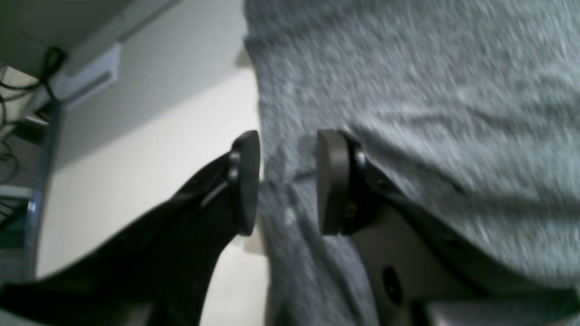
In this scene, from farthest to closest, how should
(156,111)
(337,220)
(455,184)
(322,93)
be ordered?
(156,111) → (322,93) → (455,184) → (337,220)

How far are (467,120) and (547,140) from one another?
3.7 centimetres

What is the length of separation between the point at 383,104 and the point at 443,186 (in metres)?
0.067

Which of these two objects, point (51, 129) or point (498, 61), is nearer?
point (498, 61)

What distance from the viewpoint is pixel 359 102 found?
0.584ft

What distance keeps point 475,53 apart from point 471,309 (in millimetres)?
168

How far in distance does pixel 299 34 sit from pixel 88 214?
0.306 m

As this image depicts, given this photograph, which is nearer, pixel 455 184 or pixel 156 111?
pixel 455 184

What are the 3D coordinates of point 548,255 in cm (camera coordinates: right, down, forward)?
(11.8, 4.2, 11.2)

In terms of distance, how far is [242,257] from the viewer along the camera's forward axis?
7.15 inches

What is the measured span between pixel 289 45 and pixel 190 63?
0.426 ft

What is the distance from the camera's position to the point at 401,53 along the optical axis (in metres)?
0.173

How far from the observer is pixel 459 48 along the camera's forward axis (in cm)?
15.7

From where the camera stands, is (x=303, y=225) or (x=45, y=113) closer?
(x=303, y=225)

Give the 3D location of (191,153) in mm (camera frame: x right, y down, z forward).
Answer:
(-99, -12, 237)

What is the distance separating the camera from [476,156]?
136mm

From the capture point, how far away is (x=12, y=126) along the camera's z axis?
420 millimetres

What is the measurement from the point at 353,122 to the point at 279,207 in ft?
0.267

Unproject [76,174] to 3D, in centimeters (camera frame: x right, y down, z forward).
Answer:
(-28.6, 1.2, 31.8)

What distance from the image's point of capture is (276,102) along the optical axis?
20.8cm

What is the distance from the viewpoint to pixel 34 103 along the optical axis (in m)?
0.406

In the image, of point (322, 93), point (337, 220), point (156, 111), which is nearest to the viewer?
point (337, 220)

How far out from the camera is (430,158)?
147mm
